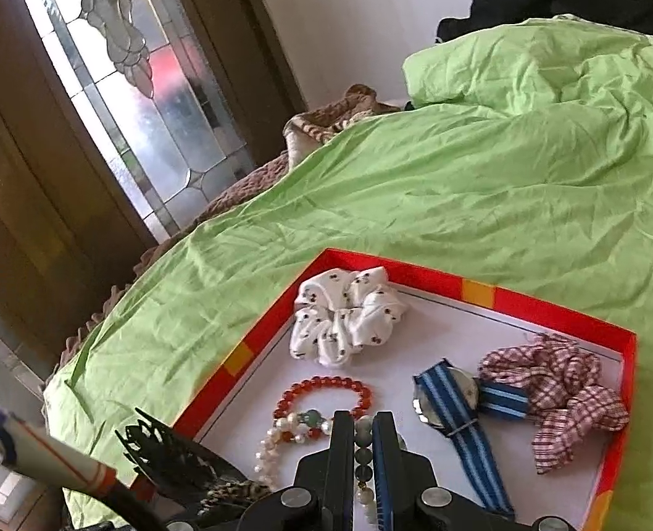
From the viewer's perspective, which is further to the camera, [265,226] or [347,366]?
[265,226]

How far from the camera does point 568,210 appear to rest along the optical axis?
1.108ft

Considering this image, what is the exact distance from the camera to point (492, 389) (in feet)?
0.661

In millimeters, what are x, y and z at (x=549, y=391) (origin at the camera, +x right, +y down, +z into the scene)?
(126, 68, 179)

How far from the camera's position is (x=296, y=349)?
0.877ft

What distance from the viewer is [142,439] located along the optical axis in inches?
8.37

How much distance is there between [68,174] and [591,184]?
965 millimetres

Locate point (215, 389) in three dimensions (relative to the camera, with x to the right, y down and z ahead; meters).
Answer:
(-0.086, 0.091, 0.267)

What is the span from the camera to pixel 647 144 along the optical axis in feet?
1.080

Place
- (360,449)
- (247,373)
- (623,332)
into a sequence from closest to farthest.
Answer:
1. (360,449)
2. (623,332)
3. (247,373)

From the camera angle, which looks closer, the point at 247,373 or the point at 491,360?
the point at 491,360

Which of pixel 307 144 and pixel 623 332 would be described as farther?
pixel 307 144

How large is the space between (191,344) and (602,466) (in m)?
0.348

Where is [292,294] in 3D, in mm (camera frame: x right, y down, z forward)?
(-28, 24, 317)

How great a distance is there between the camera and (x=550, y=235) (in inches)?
12.55

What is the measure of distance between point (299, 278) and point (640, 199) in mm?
389

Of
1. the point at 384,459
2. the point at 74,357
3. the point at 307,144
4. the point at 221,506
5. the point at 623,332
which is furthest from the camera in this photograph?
the point at 307,144

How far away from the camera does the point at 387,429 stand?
0.101 m

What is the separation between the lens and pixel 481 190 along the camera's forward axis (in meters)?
0.400

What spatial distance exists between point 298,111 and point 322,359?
40.36 inches

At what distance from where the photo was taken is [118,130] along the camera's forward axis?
0.778m

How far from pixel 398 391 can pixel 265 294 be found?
174mm

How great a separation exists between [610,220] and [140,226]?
3.083 feet
